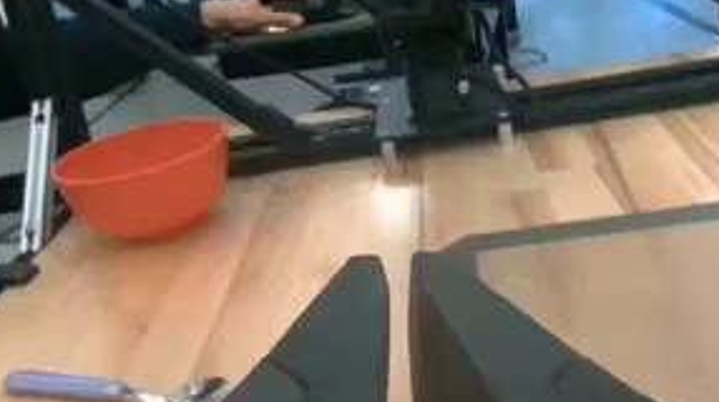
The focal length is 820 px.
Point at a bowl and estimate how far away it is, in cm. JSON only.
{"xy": [142, 179], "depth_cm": 62.9}
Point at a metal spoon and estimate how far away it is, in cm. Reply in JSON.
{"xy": [36, 383], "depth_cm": 48.5}
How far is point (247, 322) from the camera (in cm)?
51.8
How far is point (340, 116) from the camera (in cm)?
91.6
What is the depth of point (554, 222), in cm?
56.7
